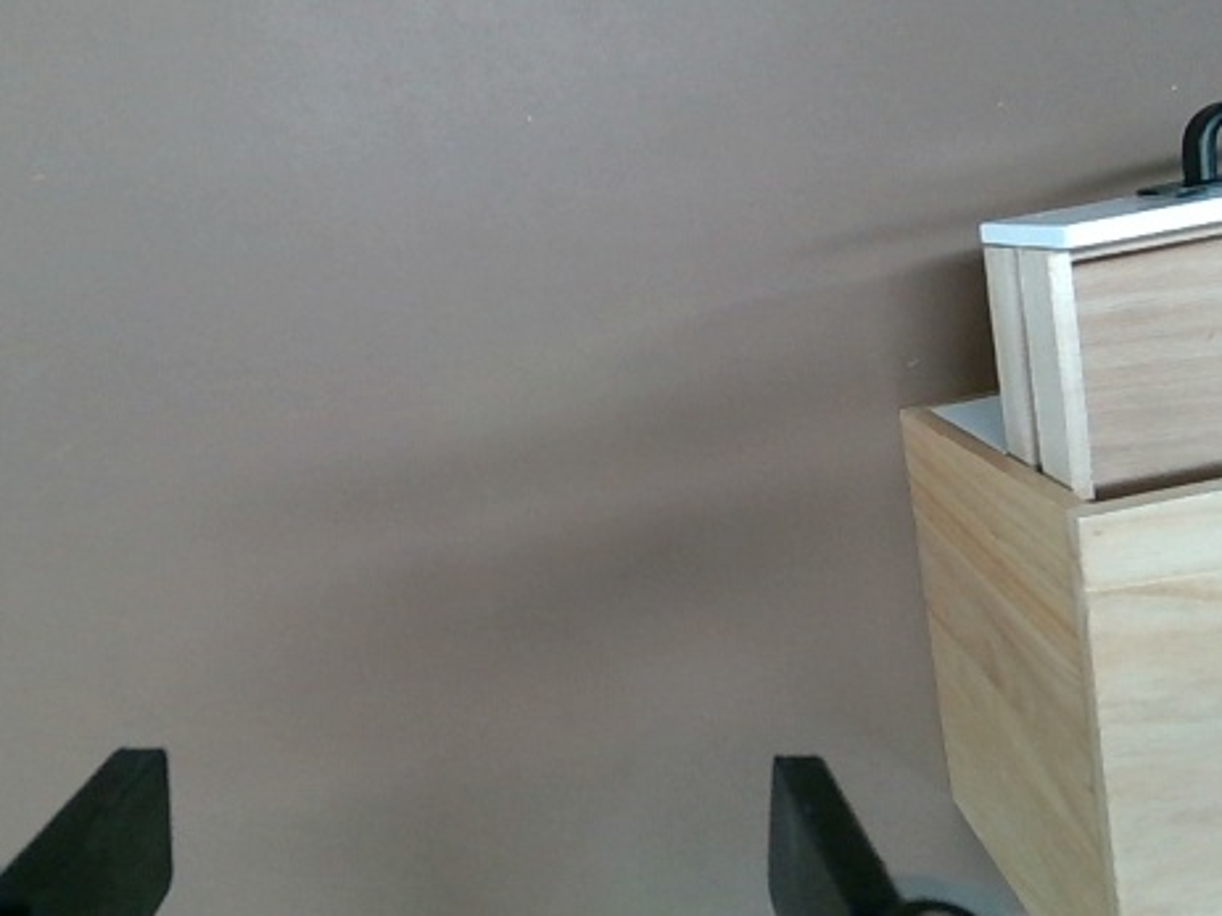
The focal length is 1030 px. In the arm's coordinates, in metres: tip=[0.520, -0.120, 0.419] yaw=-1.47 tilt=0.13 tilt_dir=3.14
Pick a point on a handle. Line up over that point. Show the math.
Handle: at (1202, 128)
Spot straight below the gripper: (529, 337)
Error right in the image ≈ 0.277 m
Error up in the image ≈ 0.106 m
Image right, in the arm's axes = (cos(yaw), sin(yaw)) = (cos(-1.47), sin(-1.47)) = (0.101, -0.995)
Image up, in the arm's axes = (-sin(yaw), cos(yaw)) = (0.995, 0.101)
Move = error right × image right + error up × image up = 0.277 × (0.101, -0.995) + 0.106 × (0.995, 0.101) = (0.133, -0.265) m
Goal = tip + move = (0.520, -0.120) + (0.133, -0.265) = (0.653, -0.385) m
Length of the move = √(0.133² + (-0.265)²) = 0.297 m
Lined up to begin with (within 0.02 m)? 0.297 ≥ 0.02, so no
